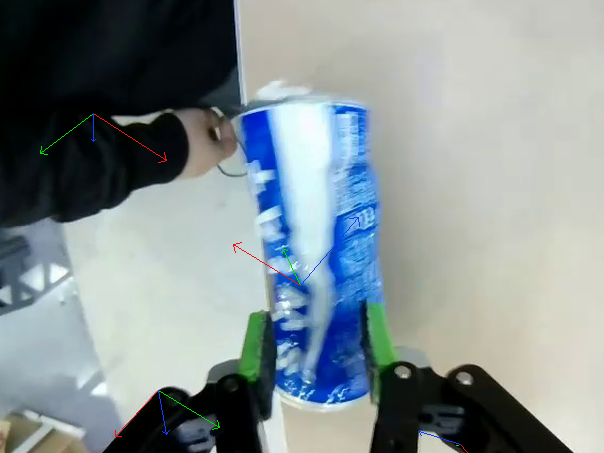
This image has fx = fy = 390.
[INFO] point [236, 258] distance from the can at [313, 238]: 102.5 centimeters
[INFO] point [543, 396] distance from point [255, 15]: 26.0 centimeters
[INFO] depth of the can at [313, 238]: 13.8 centimeters
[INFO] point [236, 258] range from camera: 113.9 centimeters
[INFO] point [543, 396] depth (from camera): 18.1 centimeters
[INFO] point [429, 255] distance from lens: 17.6 centimeters
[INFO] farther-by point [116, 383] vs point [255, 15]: 121.2 centimeters
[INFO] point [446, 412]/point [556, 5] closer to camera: point [446, 412]
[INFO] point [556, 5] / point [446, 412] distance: 18.3 centimeters
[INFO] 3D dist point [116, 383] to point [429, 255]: 158.7 centimeters
